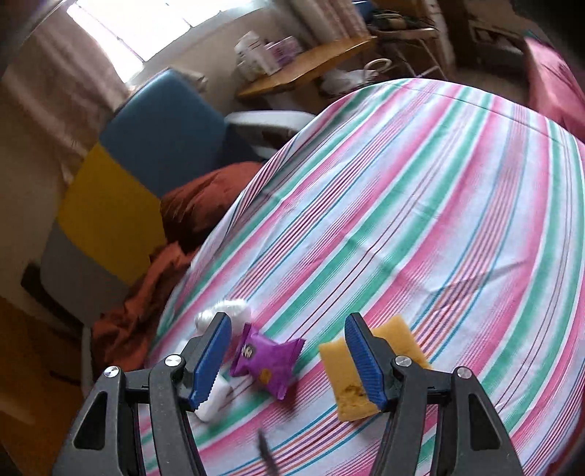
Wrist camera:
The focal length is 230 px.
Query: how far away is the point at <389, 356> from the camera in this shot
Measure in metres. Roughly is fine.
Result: The depth is 0.08 m.
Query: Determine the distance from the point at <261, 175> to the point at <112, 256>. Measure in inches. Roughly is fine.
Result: Straight line: 29 in.
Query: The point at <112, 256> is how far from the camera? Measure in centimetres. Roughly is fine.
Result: Somewhere near 67 cm.
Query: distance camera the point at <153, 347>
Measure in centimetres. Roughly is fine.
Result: 29 cm or so.
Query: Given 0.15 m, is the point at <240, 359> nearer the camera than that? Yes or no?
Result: No.
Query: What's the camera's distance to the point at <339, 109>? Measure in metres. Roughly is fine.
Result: Looks like 0.32 m.
